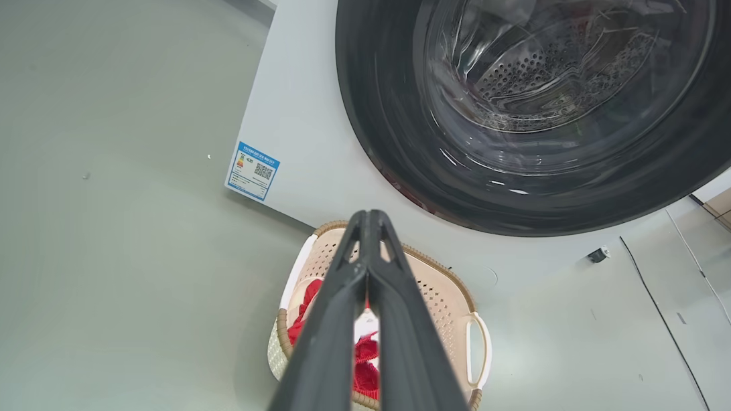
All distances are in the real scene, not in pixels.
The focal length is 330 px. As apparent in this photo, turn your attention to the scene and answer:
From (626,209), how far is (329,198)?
1.456ft

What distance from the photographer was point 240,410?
0.420 m

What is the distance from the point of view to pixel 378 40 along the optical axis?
1.202ft

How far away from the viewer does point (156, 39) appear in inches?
31.18

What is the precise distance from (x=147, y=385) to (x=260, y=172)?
0.340 metres

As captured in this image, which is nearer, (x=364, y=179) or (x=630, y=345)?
(x=364, y=179)

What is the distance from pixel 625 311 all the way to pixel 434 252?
3.257ft

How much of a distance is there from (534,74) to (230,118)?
0.625m

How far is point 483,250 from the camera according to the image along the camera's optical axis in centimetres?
57.1

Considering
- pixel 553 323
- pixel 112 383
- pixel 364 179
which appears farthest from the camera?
pixel 553 323

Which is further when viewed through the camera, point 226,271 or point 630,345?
point 630,345

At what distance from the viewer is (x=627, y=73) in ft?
1.268

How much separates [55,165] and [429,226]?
1.973 ft

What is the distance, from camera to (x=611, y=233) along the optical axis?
0.492m

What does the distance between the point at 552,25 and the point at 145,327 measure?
0.639 metres

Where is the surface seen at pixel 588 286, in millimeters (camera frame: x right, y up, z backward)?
(770, -279, -1094)

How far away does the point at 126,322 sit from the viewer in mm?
412

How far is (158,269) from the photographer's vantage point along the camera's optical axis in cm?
47.4

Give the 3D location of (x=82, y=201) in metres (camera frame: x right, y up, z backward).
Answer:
(-0.425, 0.006, -0.472)

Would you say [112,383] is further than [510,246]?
No

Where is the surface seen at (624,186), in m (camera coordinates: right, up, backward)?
(0.354, 0.026, -0.434)

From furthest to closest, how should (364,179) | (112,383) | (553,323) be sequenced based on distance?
(553,323) > (364,179) > (112,383)

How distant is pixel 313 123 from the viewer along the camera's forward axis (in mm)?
476
